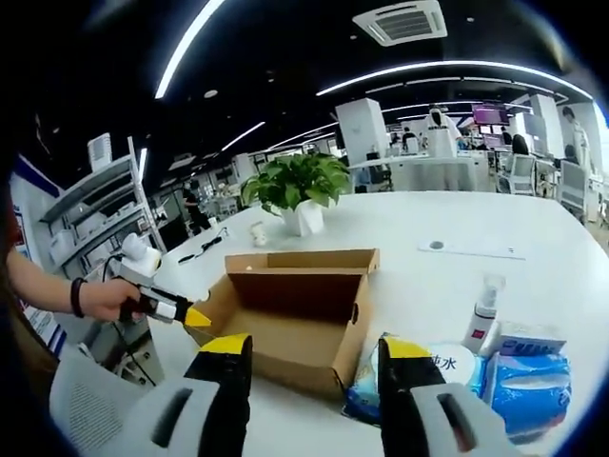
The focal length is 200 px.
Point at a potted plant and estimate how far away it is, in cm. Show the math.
Pixel: (297, 185)
Edge pixels: (265, 165), (329, 204)
Size in pixels = √((329 − 265)² + (204 − 165)²) = 75 px
Real size ≈ 24.4 cm
Distance from the camera = focal length × real size ÷ size in pixels = 200 × 24.4 ÷ 75 = 65.1 cm
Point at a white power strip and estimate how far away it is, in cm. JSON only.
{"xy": [430, 247], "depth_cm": 44.2}
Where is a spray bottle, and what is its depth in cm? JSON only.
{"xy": [479, 314], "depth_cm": 15.2}
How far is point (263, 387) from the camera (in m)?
0.23
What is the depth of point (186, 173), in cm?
520.9
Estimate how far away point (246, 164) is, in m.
5.83
